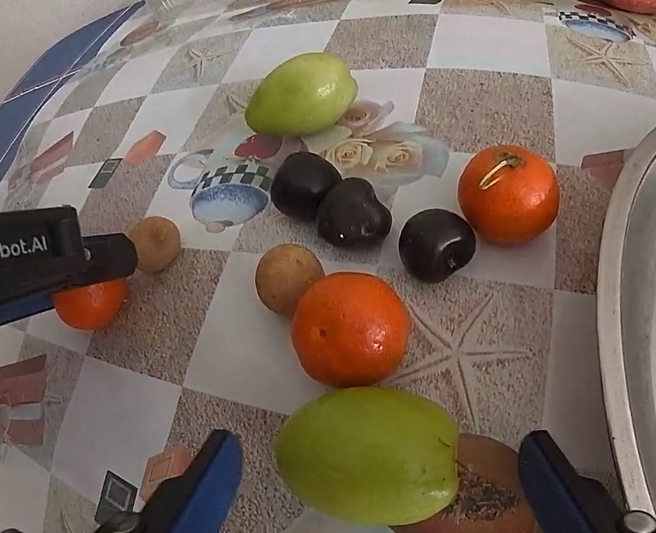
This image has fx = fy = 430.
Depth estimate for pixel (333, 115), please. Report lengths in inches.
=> about 7.7 in
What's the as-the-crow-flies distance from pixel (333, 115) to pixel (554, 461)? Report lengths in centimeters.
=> about 17.1 cm
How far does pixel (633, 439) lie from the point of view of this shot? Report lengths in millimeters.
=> about 81 mm
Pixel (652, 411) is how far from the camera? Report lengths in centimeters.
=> about 10.4 cm
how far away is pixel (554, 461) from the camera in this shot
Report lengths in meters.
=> about 0.081 m
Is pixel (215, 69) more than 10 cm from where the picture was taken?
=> yep
